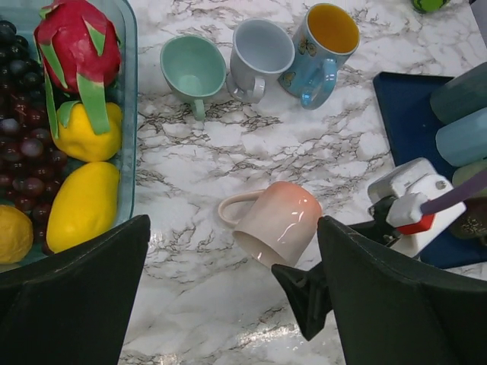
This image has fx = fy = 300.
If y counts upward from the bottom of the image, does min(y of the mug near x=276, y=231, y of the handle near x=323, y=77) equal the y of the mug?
Yes.
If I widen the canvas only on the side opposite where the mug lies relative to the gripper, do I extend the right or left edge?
Left.
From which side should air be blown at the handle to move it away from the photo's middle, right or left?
Left.
